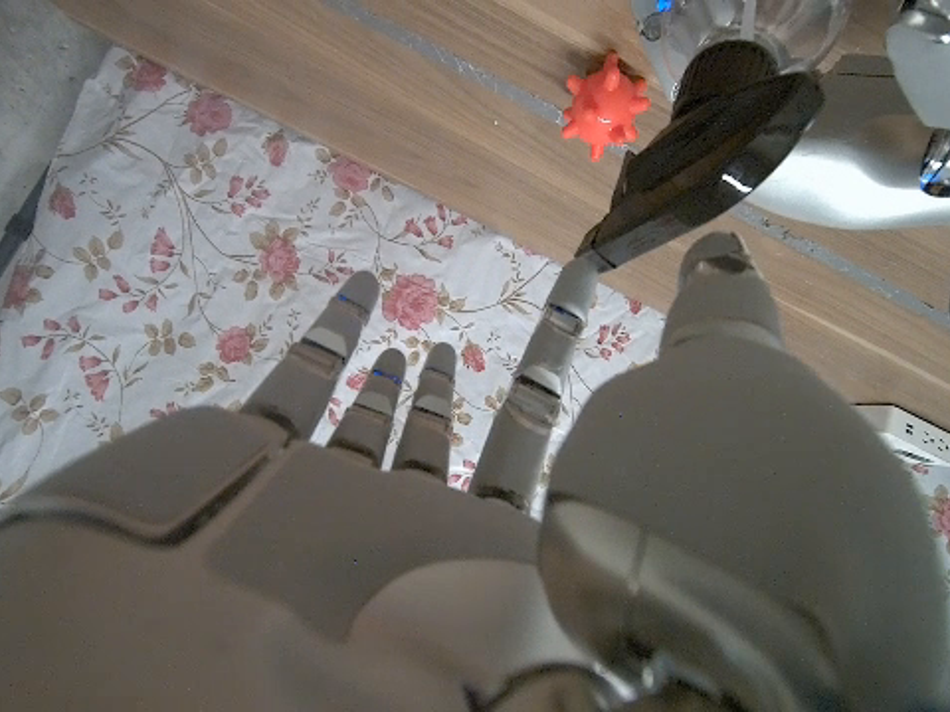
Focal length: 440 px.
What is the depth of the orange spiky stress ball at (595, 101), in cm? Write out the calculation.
True size ≈ 6.6 cm
Edges: (569, 77), (634, 137)
Size in the image = sqrt((634 - 569)^2 + (137 - 77)^2) = 88 px
Depth = focal length * true size / size in the image = 440 * 6.6 / 88 = 33.0 cm
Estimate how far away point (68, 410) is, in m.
0.57
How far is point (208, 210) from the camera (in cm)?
61.5
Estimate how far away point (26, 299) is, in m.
0.56
